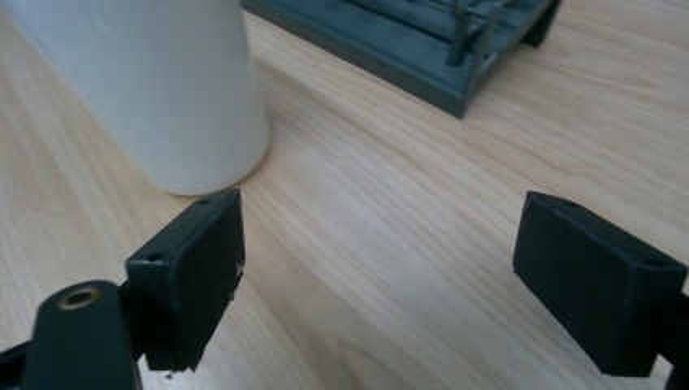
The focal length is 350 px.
the basket at <423, 39> or the cup at <164, 90> nearer camera - the cup
the surface at <512, 293> or the surface at <54, 108> farther away - the surface at <54, 108>
sensor-to-surface at <631, 148> distance - 17.1 centimetres
the surface at <395, 260> camera distance - 14.2 centimetres
the surface at <519, 184> distance from viewpoint - 16.2 centimetres
